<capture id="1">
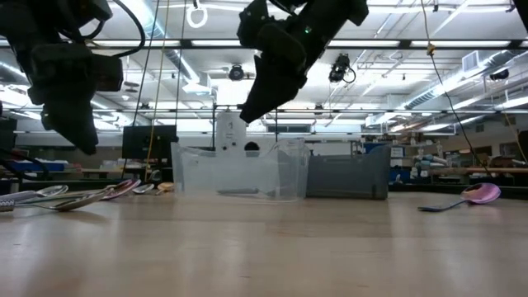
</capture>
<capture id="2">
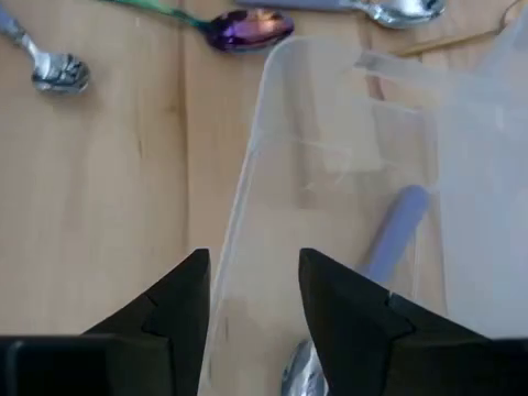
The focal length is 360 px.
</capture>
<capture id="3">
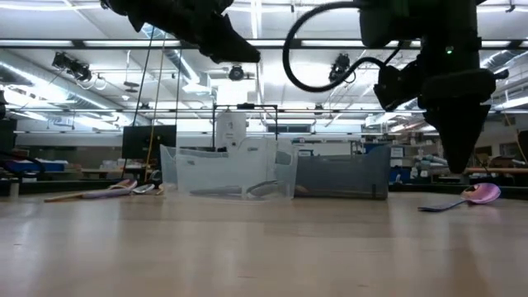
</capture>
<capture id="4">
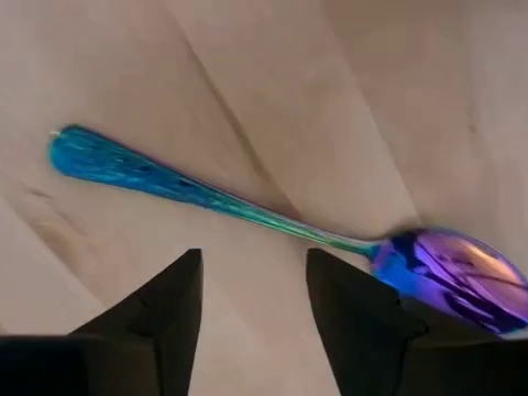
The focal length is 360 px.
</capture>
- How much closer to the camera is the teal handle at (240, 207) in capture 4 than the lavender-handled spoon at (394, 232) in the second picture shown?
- 84 millimetres.
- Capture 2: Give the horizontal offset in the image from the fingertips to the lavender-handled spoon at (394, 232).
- 97 millimetres right.
